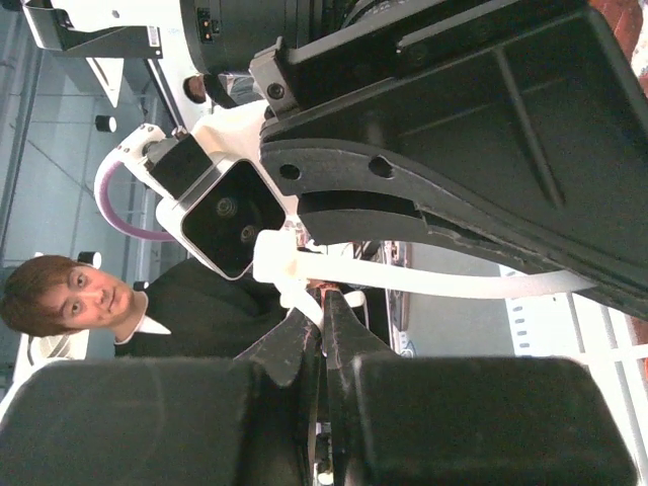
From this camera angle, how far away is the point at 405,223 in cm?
12.6

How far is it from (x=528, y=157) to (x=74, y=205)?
4063mm

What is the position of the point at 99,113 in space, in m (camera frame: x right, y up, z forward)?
(-2.125, 1.240, 3.685)

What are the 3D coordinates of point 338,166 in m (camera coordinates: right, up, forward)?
(0.004, 0.024, 0.119)

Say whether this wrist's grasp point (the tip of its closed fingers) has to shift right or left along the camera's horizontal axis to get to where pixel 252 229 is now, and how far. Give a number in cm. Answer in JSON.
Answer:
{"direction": "left", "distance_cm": 2.7}

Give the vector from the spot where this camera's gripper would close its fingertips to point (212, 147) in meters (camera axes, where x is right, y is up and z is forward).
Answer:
(-0.041, 0.058, 0.011)

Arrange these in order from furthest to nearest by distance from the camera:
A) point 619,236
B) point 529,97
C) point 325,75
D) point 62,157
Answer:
point 62,157 → point 325,75 → point 529,97 → point 619,236

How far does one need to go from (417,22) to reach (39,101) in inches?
157.86

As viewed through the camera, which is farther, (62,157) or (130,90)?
(130,90)

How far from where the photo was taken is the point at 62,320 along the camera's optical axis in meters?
0.848

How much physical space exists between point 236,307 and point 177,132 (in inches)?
34.06

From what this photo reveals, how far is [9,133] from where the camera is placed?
2888 millimetres

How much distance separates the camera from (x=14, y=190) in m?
2.892

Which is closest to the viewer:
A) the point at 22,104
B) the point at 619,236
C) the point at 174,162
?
the point at 619,236

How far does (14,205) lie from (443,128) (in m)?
3.769

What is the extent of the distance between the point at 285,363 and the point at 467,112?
8.9 centimetres

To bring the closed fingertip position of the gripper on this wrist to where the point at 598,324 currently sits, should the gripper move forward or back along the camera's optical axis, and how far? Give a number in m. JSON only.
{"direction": "forward", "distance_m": 0.119}

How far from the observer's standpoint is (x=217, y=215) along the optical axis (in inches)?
6.32

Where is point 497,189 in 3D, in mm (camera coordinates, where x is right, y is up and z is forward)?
(43, 14, 99)

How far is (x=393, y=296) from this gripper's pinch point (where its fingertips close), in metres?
0.591

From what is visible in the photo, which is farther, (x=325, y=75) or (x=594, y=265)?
(x=325, y=75)

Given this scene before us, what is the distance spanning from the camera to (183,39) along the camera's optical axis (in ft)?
0.591

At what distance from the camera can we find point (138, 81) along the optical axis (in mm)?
4105

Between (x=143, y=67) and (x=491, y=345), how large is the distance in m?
4.755

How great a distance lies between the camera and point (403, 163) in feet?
0.345

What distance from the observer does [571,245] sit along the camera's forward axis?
0.084 metres

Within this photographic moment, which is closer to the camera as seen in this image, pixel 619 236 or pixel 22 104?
pixel 619 236
